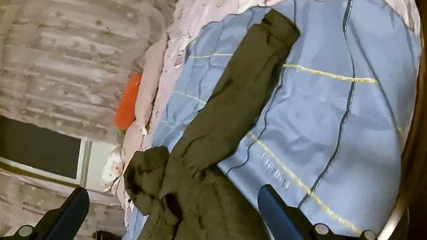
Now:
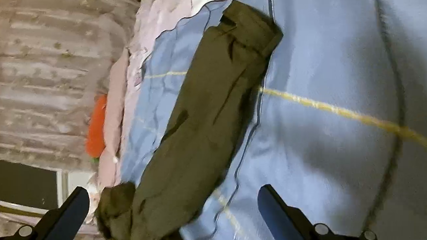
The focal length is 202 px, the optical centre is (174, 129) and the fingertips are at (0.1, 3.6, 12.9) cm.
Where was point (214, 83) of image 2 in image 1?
[255, 58]
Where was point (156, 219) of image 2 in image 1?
[201, 154]
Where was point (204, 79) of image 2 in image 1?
[248, 56]
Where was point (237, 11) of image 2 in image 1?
[274, 16]
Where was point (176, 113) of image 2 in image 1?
[222, 81]
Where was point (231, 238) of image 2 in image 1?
[260, 158]
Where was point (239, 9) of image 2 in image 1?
[275, 15]
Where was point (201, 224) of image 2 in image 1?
[236, 157]
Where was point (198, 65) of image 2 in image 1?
[244, 48]
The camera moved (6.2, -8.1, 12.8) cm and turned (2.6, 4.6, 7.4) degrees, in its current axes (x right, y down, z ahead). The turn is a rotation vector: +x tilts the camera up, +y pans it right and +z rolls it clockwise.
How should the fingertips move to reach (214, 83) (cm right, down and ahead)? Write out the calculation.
In image 1: (255, 58)
Lens distortion: too large to triangulate
Estimated depth ≈ 24.8 cm
Right of the camera ≈ 5.1 cm
Down from the camera ≈ -5.8 cm
Offset = (right, down, depth) − fingertips = (5.1, -5.8, 24.8) − (0.1, 3.6, 12.9) = (5.0, -9.4, 11.9) cm
If I closed now, would that point be between the fingertips? no
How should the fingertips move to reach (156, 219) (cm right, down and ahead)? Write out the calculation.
In image 1: (201, 154)
Lens distortion: too large to triangulate
Estimated depth ≈ 31.3 cm
Right of the camera ≈ -3.0 cm
Down from the camera ≈ 15.2 cm
Offset = (right, down, depth) − fingertips = (-3.0, 15.2, 31.3) − (0.1, 3.6, 12.9) = (-3.1, 11.6, 18.4) cm
If I closed now, would that point be between the fingertips? no
